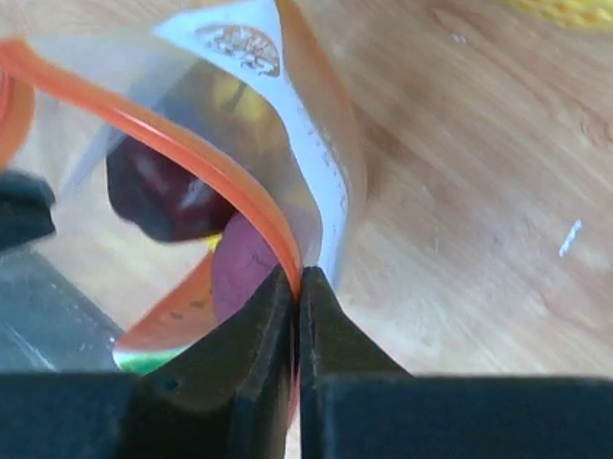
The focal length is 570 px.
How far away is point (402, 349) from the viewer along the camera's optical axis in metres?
0.429

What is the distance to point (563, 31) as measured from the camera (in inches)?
14.13

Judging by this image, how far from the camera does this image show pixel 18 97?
0.130 metres

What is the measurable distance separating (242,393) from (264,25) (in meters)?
0.127

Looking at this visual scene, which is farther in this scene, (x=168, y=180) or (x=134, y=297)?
(x=134, y=297)

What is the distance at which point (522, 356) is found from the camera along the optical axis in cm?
40.5

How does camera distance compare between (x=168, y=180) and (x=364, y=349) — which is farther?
(x=168, y=180)

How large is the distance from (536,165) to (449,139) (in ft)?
0.201

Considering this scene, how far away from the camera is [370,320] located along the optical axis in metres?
0.431

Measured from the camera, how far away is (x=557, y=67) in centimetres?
36.4

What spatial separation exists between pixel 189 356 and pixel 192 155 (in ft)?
0.152

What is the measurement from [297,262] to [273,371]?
0.046 meters

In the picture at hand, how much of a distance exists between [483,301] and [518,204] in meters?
0.074

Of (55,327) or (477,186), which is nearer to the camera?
(477,186)

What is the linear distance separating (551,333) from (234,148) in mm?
310

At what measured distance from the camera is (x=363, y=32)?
1.292 ft

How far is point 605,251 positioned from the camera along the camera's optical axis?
377mm

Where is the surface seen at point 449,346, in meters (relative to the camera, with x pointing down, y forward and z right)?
(0.087, 0.418, 0.106)

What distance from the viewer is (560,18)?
31.8 centimetres

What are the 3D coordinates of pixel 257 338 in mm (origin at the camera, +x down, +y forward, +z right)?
(18, 95, -8)

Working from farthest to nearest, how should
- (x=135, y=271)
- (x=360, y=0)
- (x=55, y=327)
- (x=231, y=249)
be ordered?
(x=55, y=327), (x=135, y=271), (x=360, y=0), (x=231, y=249)

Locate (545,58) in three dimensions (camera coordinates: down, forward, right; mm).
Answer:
(-114, 365, 159)

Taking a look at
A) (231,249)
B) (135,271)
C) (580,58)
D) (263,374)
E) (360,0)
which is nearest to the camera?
(263,374)
